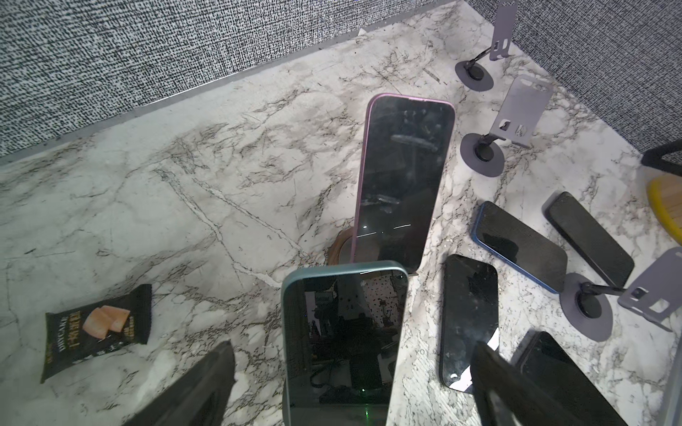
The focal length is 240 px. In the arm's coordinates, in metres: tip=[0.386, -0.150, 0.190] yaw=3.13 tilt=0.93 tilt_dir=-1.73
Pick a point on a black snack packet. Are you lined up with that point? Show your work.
Black snack packet: pixel (91, 330)
Spot straight below the gripper: (334, 347)
Gap right in the image ≈ -0.195 m
Gap up in the image ≈ 0.010 m
Image right, in the arm's axes = (cos(yaw), sin(yaw)) = (cos(3.13), sin(3.13)) = (-1.000, 0.012)
Image up, in the arm's axes = (-sin(yaw), cos(yaw)) = (-0.012, -1.000)
Move = gap right · image right + gap up · image up = -0.195 · (-1.000, 0.012) + 0.010 · (-0.012, -1.000) = (0.195, -0.012) m
New position = tip + move = (0.386, -0.150) + (0.195, -0.012) = (0.581, -0.162) m
Length of the move = √(0.195² + (-0.012)²) = 0.195 m
Lined up (within 0.02 m)? 0.195 ≥ 0.02, so no
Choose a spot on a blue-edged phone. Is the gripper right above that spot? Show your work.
Blue-edged phone: pixel (344, 302)
Spot straight below the gripper: (334, 347)
Gap right in the image ≈ 0.003 m
Gap up in the image ≈ 0.020 m
Image right, in the arm's axes = (cos(yaw), sin(yaw)) = (cos(3.13), sin(3.13)) = (-1.000, 0.012)
Image up, in the arm's axes = (-sin(yaw), cos(yaw)) = (-0.012, -1.000)
Move = gap right · image right + gap up · image up = 0.003 · (-1.000, 0.012) + 0.020 · (-0.012, -1.000) = (-0.003, -0.020) m
New position = tip + move = (0.386, -0.150) + (-0.003, -0.020) = (0.383, -0.170) m
Length of the move = √((-0.003)² + (-0.020)²) = 0.02022 m
Lined up (within 0.02 m)? 0.02022 ≥ 0.02, so no
